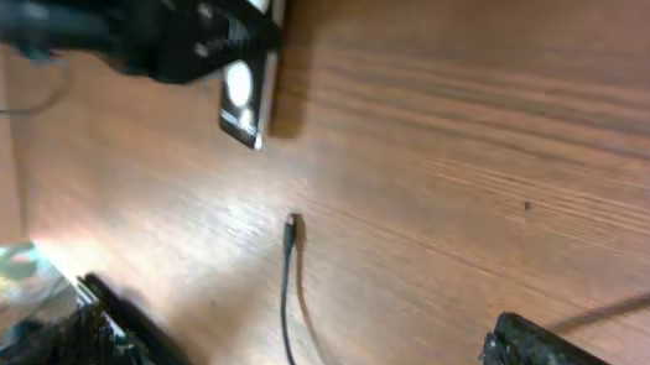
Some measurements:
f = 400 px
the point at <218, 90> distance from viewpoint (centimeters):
36.0
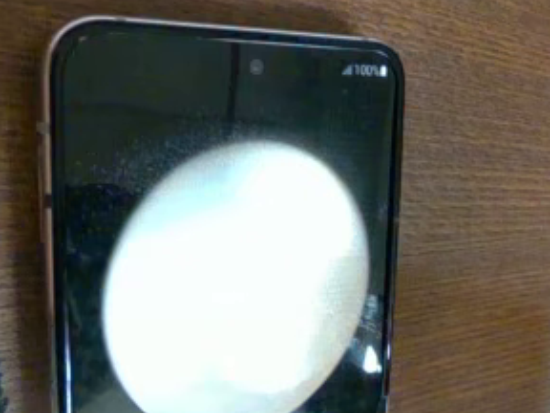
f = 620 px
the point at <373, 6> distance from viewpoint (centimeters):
13.3
